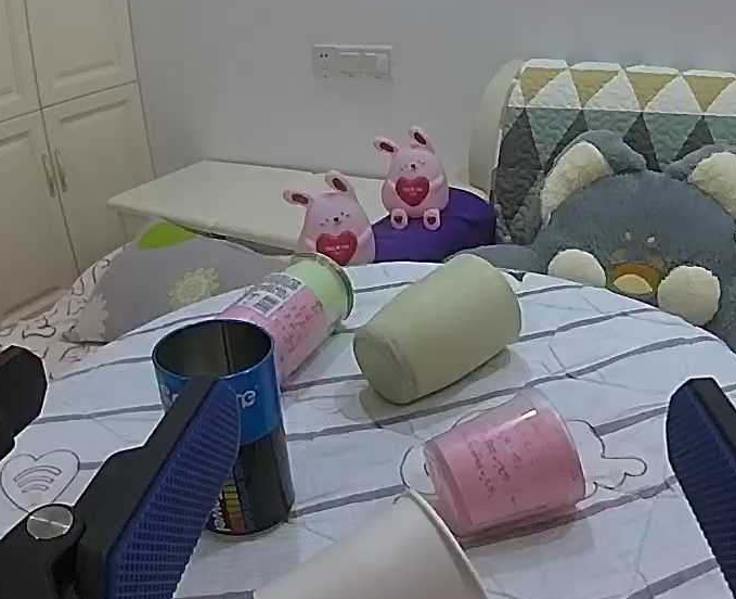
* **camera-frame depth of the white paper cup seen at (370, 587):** 9.9 in
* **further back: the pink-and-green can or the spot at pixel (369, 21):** The spot at pixel (369, 21)
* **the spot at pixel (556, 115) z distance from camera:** 43.1 in
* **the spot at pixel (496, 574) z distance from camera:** 12.1 in
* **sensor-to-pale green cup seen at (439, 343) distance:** 16.9 in
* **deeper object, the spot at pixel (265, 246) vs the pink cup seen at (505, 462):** The spot at pixel (265, 246)
